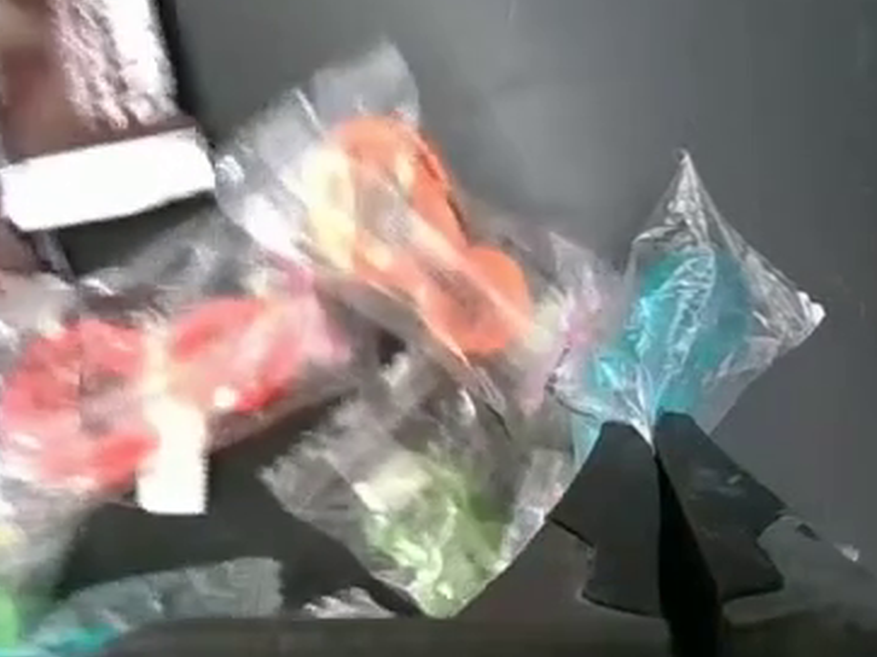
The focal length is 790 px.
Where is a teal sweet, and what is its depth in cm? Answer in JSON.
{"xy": [684, 320], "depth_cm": 14.1}
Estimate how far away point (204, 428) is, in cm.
12.7
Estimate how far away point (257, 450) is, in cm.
13.5
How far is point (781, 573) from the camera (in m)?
0.065
